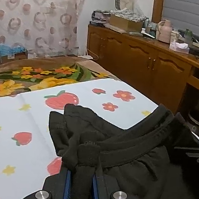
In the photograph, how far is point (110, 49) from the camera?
74.06 inches

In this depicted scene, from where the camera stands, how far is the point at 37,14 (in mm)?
1702

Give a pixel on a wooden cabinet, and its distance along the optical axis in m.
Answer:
(156, 65), 1.418 m

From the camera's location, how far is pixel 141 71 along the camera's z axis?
1583 mm

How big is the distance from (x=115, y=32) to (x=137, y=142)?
177.9cm

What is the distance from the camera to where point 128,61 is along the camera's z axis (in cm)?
168.9

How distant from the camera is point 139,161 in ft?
0.446

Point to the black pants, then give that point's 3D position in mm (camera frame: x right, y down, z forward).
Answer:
(131, 150), at (27, 41, 139)

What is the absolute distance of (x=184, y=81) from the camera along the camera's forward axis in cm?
123.7

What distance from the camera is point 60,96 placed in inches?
15.57

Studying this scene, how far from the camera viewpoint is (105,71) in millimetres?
1331

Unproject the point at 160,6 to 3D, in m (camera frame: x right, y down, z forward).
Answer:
(0.687, -1.035, 1.679)

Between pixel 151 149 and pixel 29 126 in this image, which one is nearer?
pixel 151 149

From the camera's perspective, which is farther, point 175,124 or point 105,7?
point 105,7

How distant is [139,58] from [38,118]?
140.6 centimetres

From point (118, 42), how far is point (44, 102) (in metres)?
1.530

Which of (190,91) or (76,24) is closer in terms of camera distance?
(190,91)

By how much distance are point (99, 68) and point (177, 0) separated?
1160 millimetres

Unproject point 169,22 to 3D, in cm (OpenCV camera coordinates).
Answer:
(68.4, -75.0, 149.3)
